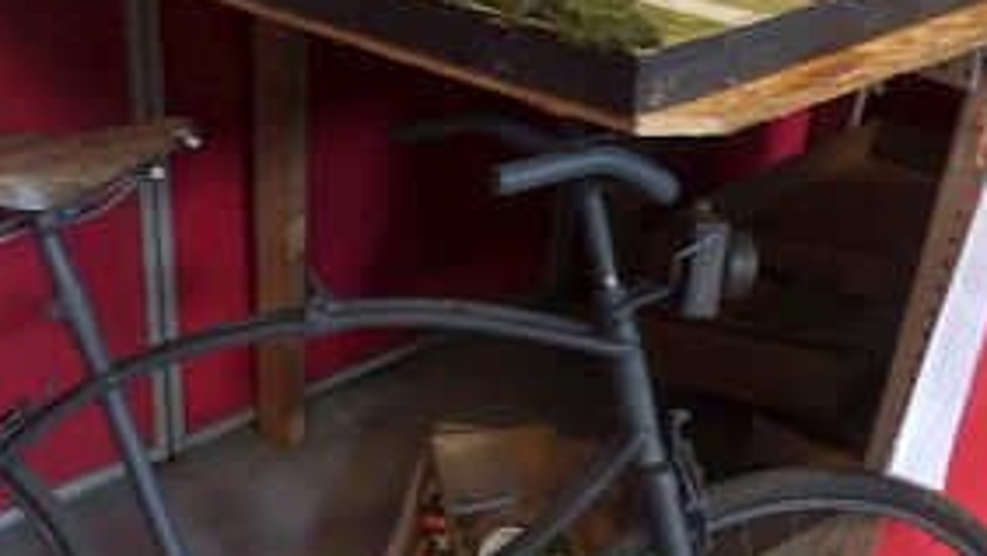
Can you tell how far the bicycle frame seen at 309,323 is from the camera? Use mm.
roughly 2470 mm

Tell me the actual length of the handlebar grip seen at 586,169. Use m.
roughly 0.201 m

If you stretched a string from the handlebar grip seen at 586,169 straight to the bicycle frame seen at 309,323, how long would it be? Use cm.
roughly 36.2 cm

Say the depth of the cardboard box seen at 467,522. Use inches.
roughly 131.8 in

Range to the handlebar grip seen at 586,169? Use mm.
roughly 2343 mm

